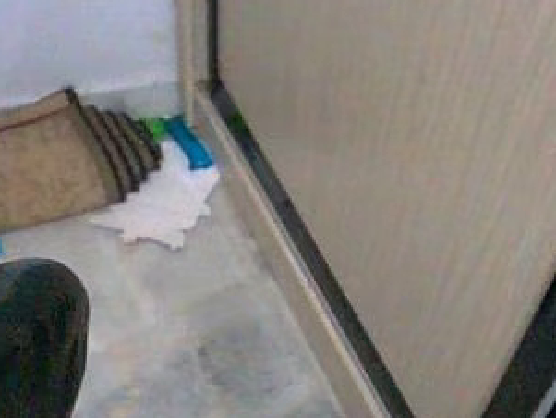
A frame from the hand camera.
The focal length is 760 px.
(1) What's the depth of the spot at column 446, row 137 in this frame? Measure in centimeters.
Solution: roughly 62.8cm
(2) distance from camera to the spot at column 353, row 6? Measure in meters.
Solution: roughly 0.730m
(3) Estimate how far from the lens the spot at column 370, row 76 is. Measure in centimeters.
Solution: roughly 72.7cm
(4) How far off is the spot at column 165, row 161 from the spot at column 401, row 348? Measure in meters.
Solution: roughly 0.565m
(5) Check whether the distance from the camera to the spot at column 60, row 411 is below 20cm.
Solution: yes
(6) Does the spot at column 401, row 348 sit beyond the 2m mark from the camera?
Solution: no
